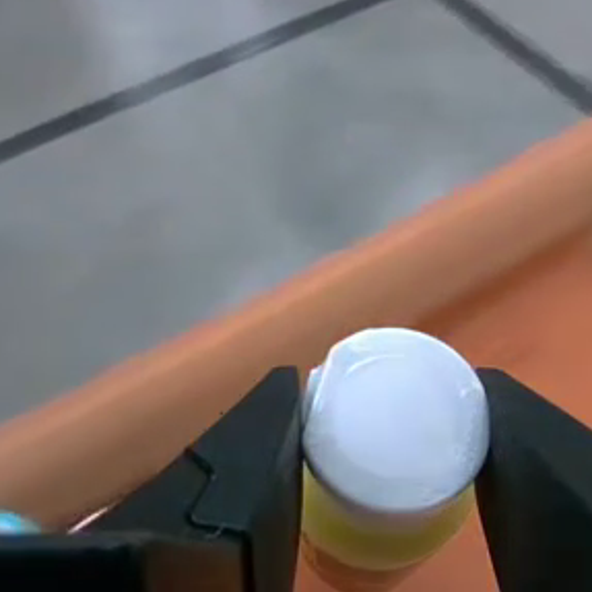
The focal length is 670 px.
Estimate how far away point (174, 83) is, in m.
1.69
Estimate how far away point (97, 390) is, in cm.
16.6
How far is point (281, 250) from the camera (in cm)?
136.3
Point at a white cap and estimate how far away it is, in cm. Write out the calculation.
Location: (397, 397)
Edge pixels: (396, 329), (396, 516)
Span in the image = 516 - 329 = 187 px
True span ≈ 2.7 cm
Depth = focal length × true span / span in the image = 670 × 2.7 / 187 = 9.7 cm
